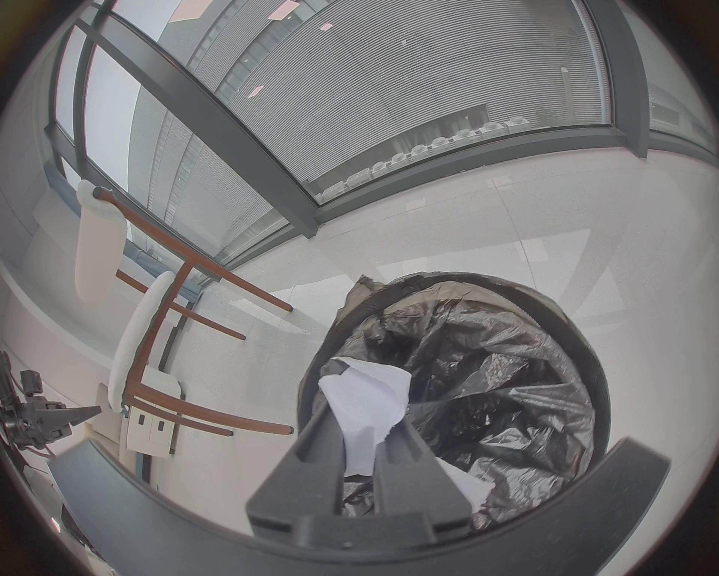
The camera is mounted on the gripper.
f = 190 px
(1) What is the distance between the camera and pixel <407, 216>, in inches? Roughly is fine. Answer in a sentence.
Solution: The depth of pixel <407, 216> is 24 in.
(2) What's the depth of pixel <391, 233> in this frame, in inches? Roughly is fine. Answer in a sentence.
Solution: Relative to the camera, pixel <391, 233> sits at a depth of 24 in.
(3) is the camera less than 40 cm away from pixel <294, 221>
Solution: no
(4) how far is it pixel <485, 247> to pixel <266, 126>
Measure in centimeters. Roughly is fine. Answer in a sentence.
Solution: Taking depth into account, pixel <485, 247> and pixel <266, 126> are 89 cm apart.
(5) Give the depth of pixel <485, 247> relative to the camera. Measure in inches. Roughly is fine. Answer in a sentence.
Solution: The camera is separated from pixel <485, 247> by 16 in.
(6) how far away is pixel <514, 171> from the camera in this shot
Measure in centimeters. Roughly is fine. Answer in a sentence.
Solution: The depth of pixel <514, 171> is 44 cm.
